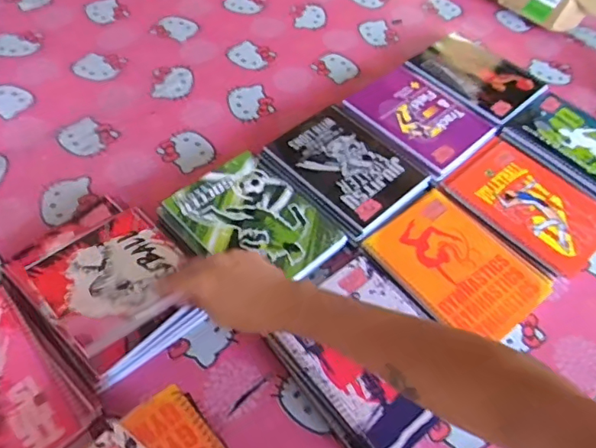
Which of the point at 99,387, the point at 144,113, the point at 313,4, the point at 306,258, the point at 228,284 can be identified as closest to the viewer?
the point at 228,284

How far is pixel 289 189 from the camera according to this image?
2.357ft

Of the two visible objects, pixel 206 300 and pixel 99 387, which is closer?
pixel 206 300

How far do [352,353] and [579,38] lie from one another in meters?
1.002

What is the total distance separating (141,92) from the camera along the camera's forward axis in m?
0.864

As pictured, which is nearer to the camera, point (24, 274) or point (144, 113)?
point (24, 274)

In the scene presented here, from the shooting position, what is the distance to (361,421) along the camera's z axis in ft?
1.821

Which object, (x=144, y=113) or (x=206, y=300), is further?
(x=144, y=113)

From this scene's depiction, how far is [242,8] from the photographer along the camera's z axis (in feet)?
3.373

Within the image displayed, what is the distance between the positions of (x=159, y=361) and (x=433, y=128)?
1.703ft

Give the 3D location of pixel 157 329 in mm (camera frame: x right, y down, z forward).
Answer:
(-159, 119, 599)

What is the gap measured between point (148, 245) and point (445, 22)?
80.7 cm

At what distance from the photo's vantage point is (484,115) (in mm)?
844

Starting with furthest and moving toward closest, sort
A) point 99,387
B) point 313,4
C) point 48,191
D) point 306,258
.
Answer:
point 313,4 → point 48,191 → point 306,258 → point 99,387

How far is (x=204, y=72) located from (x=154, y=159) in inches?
8.37

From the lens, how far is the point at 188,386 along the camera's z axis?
59.3 cm

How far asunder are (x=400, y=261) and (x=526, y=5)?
2.311 feet

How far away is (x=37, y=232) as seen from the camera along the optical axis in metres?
0.699

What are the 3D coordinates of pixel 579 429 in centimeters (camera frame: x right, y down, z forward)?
(19.4, 14.1, 36.3)

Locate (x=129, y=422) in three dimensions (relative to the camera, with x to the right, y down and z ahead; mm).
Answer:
(-138, 162, 438)

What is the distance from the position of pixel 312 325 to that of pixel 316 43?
26.61 inches

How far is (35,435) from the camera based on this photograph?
0.517 metres

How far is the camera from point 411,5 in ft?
3.537
